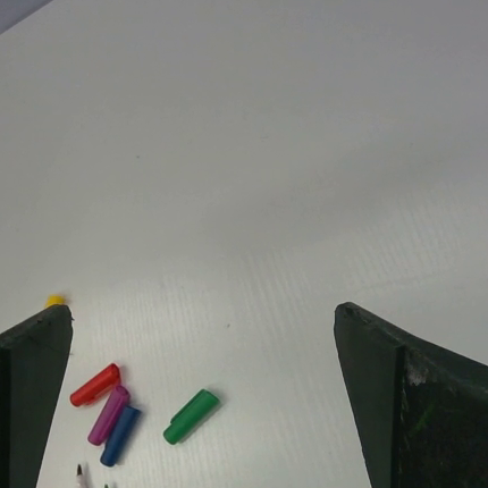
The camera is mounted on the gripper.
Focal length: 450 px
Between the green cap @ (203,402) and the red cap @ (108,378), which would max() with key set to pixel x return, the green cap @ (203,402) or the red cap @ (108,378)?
the green cap
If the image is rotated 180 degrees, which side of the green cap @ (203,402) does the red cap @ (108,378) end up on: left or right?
right
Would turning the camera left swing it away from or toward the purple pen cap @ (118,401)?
toward
